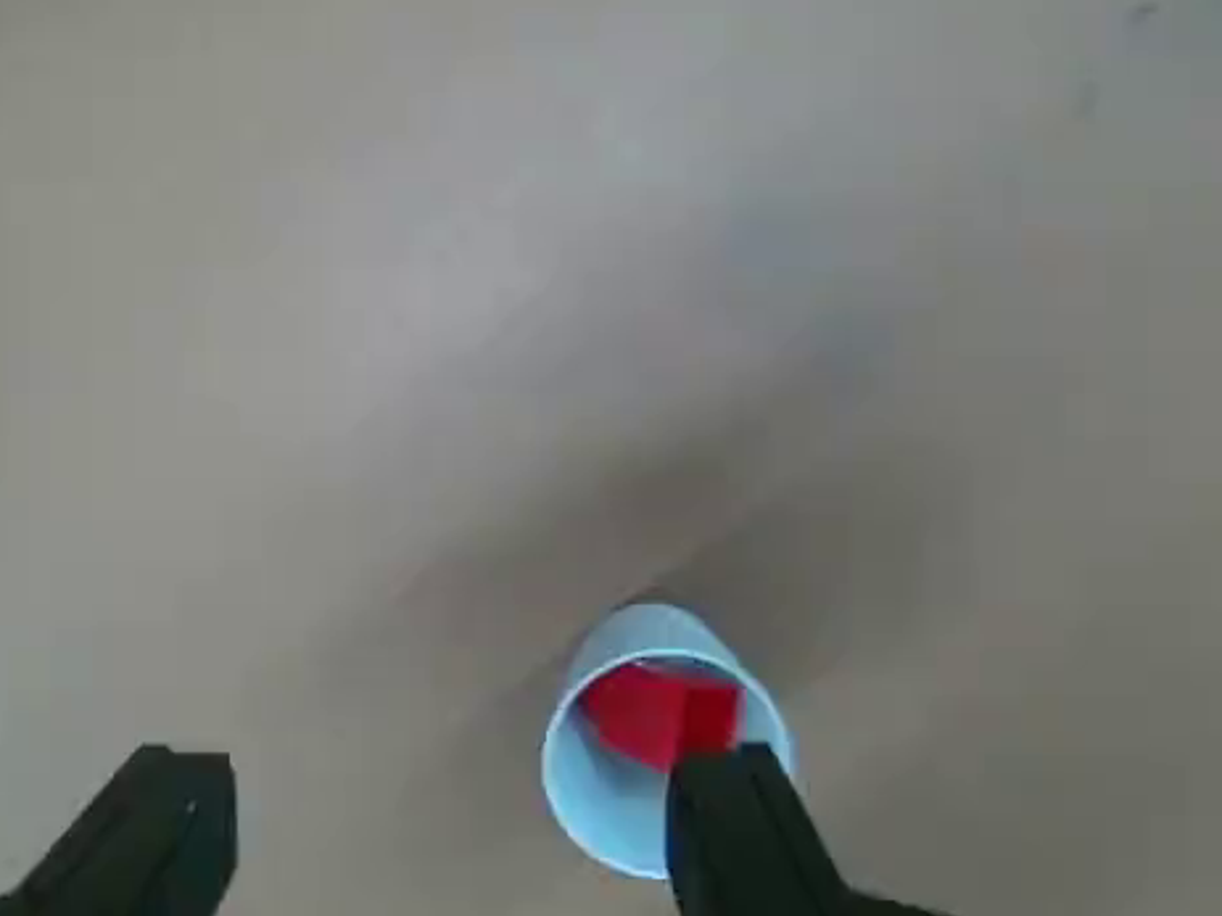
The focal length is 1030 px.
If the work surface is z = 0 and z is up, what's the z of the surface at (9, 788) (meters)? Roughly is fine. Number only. 0.00
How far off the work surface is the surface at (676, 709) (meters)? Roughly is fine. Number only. 0.06
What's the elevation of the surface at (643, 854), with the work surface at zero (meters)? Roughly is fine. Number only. 0.07
